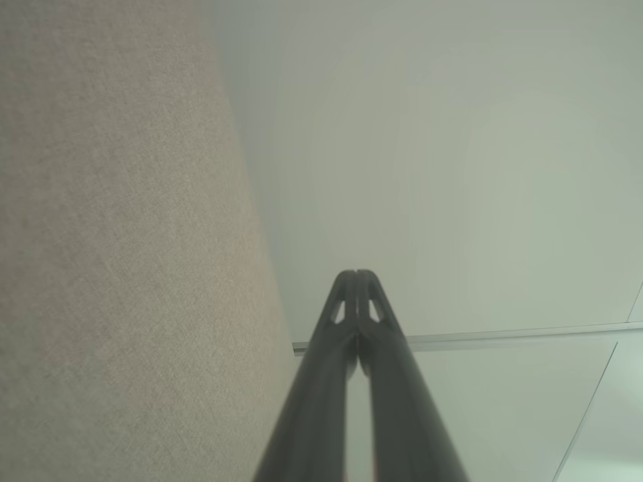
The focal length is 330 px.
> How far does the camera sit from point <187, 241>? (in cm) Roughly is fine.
26 centimeters
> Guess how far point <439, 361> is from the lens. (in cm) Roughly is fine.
98 centimeters
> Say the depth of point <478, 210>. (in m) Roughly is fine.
0.76 meters
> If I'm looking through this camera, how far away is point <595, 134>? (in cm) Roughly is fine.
61 centimeters
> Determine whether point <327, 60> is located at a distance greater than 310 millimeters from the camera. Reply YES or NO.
YES
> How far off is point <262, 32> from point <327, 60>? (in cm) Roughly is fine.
14 centimeters
